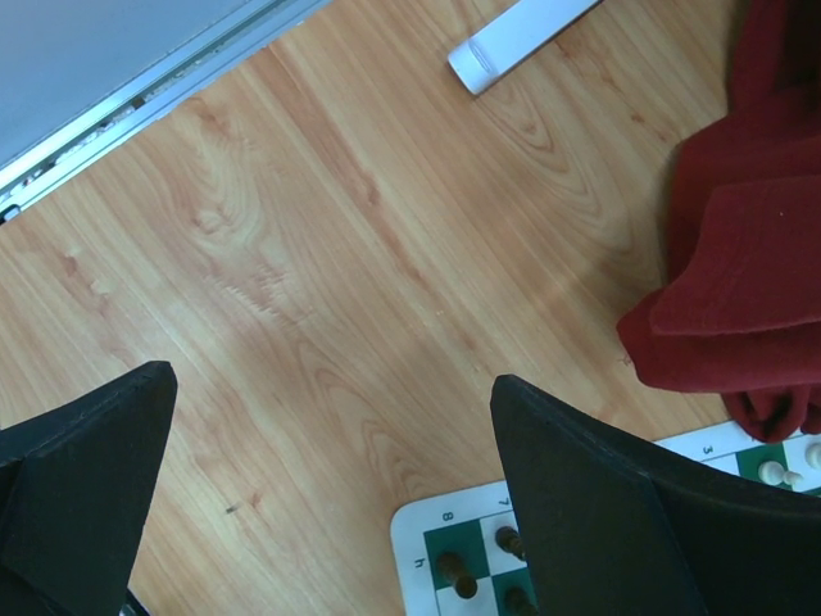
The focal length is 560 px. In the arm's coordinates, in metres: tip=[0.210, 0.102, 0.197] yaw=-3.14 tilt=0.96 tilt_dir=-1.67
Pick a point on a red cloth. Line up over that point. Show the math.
Red cloth: at (789, 282)
Going straight down, the gripper lands at: (290, 369)
Offset right in the picture ≈ 0.153 m
Offset up in the picture ≈ 0.034 m
Picture right, in the arm's axes = (cos(yaw), sin(yaw)) = (cos(-3.14), sin(-3.14)) = (-1.000, -0.002)
Picture up, in the arm's axes = (-sin(yaw), cos(yaw)) = (0.002, -1.000)
Move = offset right × picture right + offset up × picture up = 0.153 × (-1.000, -0.002) + 0.034 × (0.002, -1.000) = (-0.153, -0.034) m
New position = tip + move = (0.210, 0.102) + (-0.153, -0.034) = (0.057, 0.068) m
Distance to move = √((-0.153)² + (-0.034)²) = 0.157 m
Lined up to begin with (within 0.02 m)? 0.157 ≥ 0.02, so no
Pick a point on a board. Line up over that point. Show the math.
Board: at (449, 522)
Going straight down, the gripper lands at: (290, 369)
Offset right in the picture ≈ 0.102 m
Offset up in the picture ≈ -0.093 m
Picture right, in the arm's axes = (cos(yaw), sin(yaw)) = (cos(-3.14), sin(-3.14)) = (-1.000, -0.002)
Picture up, in the arm's axes = (-sin(yaw), cos(yaw)) = (0.002, -1.000)
Move = offset right × picture right + offset up × picture up = 0.102 × (-1.000, -0.002) + (-0.093) × (0.002, -1.000) = (-0.102, 0.093) m
New position = tip + move = (0.210, 0.102) + (-0.102, 0.093) = (0.108, 0.195) m
Distance to move = √((-0.102)² + 0.093²) = 0.138 m
Lined up to begin with (within 0.02 m)? 0.138 ≥ 0.02, so no
